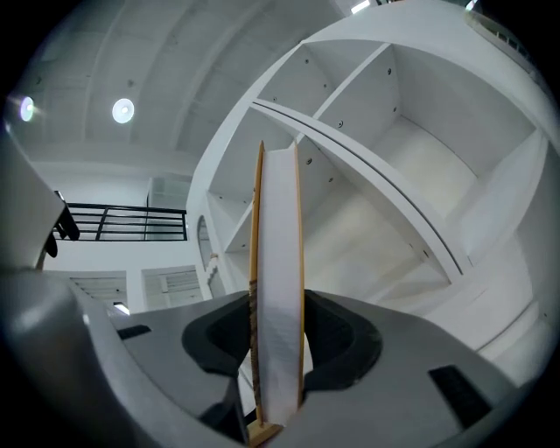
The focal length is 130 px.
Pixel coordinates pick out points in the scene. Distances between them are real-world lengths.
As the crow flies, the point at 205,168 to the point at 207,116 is 155.6 cm.
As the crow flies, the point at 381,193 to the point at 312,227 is 32.8 cm.
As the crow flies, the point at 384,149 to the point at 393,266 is 33.8 cm.
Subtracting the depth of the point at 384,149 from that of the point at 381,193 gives -15.9 cm.
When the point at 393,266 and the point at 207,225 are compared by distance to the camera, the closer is the point at 393,266.
